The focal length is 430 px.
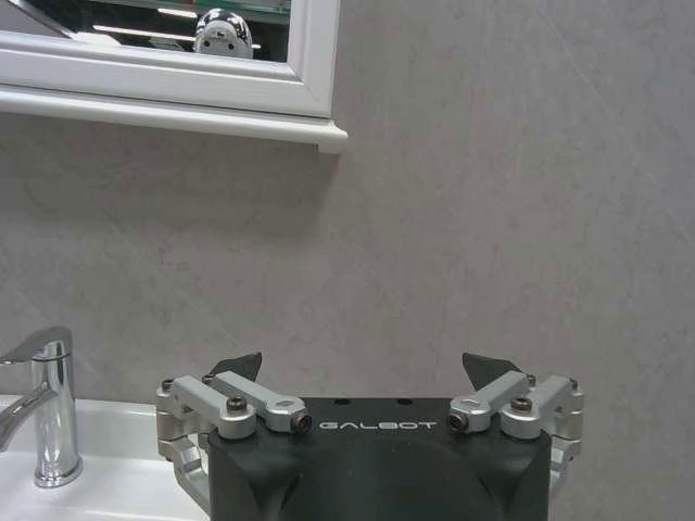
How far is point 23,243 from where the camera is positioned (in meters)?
0.549

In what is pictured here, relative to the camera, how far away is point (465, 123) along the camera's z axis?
545mm

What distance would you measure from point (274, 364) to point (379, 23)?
46.5 centimetres

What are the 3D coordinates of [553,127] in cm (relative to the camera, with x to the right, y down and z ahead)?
(27.7, -17.7, 55.0)

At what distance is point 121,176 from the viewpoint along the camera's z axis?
53.9 cm

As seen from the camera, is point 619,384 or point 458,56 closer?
point 458,56

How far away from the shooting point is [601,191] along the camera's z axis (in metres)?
0.568

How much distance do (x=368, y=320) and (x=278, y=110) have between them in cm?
30.2

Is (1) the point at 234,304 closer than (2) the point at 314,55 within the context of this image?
No

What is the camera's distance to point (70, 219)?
545 millimetres

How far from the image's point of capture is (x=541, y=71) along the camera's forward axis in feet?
1.752

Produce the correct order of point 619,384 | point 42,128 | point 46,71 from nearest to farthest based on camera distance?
point 46,71 < point 42,128 < point 619,384

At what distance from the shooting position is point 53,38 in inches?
16.45

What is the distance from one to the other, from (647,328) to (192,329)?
2.110ft

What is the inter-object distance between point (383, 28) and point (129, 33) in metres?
0.295

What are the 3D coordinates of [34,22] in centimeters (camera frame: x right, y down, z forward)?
(-35.4, -27.8, 48.6)

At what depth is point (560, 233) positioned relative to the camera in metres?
0.577
